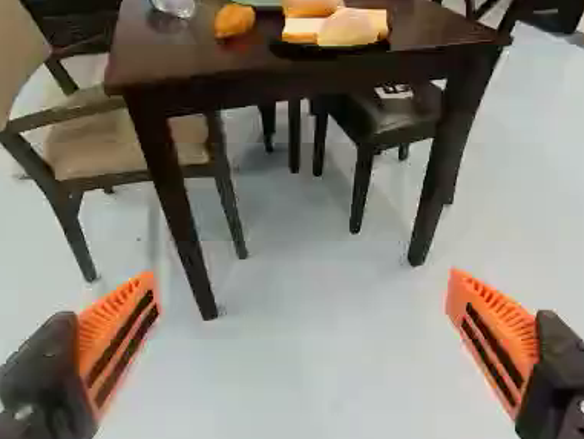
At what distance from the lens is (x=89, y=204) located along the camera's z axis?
4.698ft

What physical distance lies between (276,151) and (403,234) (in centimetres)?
71.1

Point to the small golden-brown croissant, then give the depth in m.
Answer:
(233, 20), 0.715 m

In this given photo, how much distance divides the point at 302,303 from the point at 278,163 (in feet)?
2.359

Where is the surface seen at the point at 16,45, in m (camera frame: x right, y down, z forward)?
(-0.680, -0.431, 0.899)

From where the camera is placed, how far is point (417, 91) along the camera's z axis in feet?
3.933

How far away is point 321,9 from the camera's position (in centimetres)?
74.5

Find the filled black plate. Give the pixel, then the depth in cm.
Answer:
(327,52), 65.9 cm

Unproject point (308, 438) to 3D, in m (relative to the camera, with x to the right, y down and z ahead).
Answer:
(0.039, 0.500, 0.853)

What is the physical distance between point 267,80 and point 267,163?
0.985m

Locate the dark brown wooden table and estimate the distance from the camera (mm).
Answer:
(158, 49), 674 mm

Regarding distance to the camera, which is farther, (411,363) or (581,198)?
(581,198)

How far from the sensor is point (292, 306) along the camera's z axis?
1.100 m

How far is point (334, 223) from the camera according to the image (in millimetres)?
1350

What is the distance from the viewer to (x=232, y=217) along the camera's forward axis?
1.095 m

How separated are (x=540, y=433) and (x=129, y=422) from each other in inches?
38.67

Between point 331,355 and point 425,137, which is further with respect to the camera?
point 425,137

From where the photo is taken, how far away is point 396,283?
3.791 feet

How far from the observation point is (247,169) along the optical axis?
1.584m

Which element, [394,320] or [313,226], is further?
[313,226]

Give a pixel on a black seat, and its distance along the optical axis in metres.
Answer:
[388, 114], 1.077 metres
